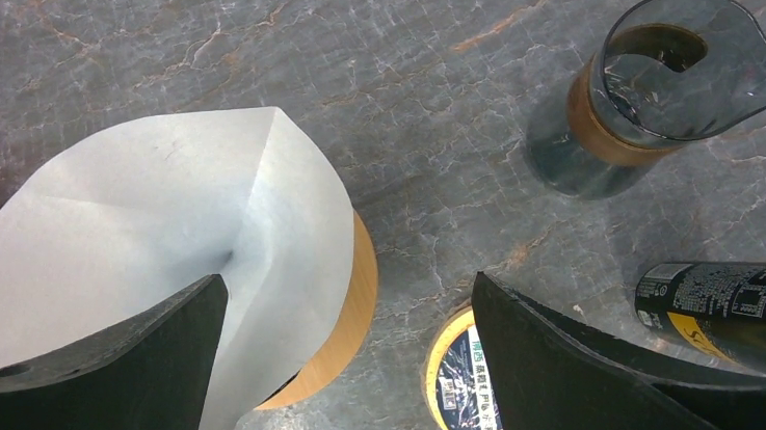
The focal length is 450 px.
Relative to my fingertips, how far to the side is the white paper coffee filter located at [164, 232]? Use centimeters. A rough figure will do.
6 cm to the left
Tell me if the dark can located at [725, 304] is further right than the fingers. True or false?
True
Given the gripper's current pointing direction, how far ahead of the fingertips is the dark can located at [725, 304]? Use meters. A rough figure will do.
0.03 m
